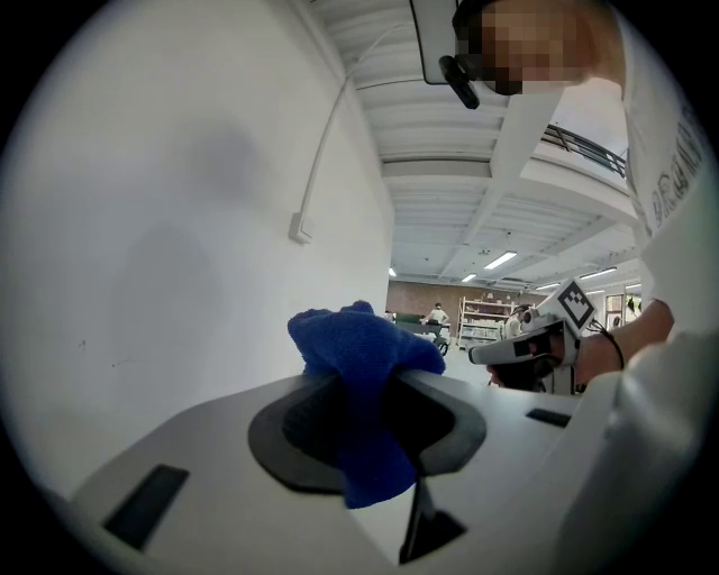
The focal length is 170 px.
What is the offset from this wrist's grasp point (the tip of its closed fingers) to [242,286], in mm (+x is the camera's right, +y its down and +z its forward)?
(-309, -51, 276)

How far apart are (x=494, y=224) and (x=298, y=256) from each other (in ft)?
9.82

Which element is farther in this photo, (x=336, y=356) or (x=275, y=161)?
(x=275, y=161)

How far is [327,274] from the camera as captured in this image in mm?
802

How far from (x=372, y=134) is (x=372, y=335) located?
5.825ft

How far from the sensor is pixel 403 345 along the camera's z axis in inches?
3.98

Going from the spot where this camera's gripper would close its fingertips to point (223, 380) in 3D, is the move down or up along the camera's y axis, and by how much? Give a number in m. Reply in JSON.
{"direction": "down", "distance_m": 0.184}

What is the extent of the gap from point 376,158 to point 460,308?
517.9cm

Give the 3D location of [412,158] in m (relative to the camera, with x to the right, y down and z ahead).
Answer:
(0.547, -1.299, 1.448)

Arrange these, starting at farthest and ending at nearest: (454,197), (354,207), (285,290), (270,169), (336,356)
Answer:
(454,197) → (354,207) → (285,290) → (270,169) → (336,356)

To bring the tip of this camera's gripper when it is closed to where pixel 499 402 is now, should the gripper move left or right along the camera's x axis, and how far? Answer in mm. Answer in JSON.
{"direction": "right", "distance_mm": 52}

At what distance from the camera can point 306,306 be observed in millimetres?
662

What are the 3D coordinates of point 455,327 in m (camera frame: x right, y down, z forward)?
(3.146, 1.360, 5.021)

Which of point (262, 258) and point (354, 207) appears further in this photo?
point (354, 207)

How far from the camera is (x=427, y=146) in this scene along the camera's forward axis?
1.26 metres

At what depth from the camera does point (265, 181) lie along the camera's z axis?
40.4cm

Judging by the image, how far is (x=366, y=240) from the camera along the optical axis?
132.3cm

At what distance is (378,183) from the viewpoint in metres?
1.49

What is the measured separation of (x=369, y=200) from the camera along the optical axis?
1.29 meters

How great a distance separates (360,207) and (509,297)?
632.9cm

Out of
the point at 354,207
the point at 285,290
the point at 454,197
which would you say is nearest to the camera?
the point at 285,290

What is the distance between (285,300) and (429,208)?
2.44 metres

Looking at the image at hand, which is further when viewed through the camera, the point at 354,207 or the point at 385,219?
the point at 385,219

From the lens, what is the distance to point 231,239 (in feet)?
1.13

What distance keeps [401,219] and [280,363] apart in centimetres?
274.8

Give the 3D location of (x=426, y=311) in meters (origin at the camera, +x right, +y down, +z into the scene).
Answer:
(2.166, 0.834, 5.221)

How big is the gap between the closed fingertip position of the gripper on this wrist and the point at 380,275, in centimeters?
180.9
